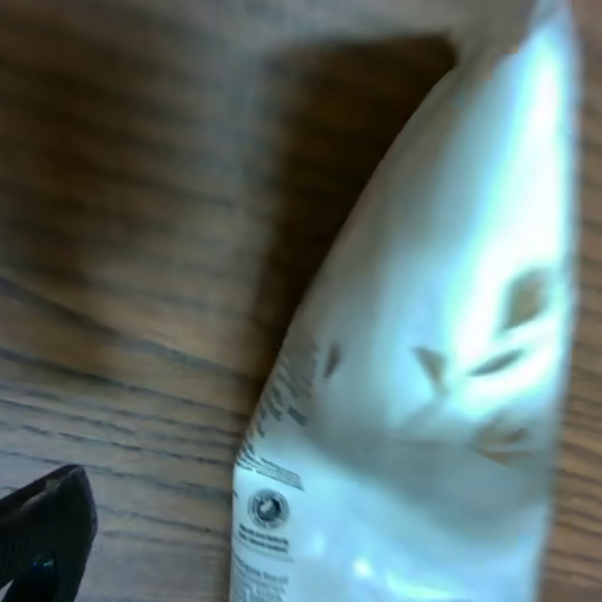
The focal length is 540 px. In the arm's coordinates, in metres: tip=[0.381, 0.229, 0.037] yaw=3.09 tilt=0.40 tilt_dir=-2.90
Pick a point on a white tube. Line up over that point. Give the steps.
White tube: pixel (418, 402)
Where the gripper would land: (332, 466)
Offset right in the image ≈ 0.013 m
Offset up in the image ≈ 0.015 m
Image right, in the arm's axes = (cos(yaw), sin(yaw)) = (cos(3.09), sin(3.09)) = (-0.999, 0.052)
Image up, in the arm's axes = (-sin(yaw), cos(yaw)) = (-0.052, -0.999)
Move = offset right × image right + offset up × image up = 0.013 × (-0.999, 0.052) + 0.015 × (-0.052, -0.999) = (-0.014, -0.014) m
Target = tip + move = (0.381, 0.229) + (-0.014, -0.014) = (0.367, 0.215) m
Length of the move = √((-0.014)² + (-0.014)²) = 0.01980 m
Lined up to begin with (within 0.02 m)? 0.01980 < 0.02, so yes
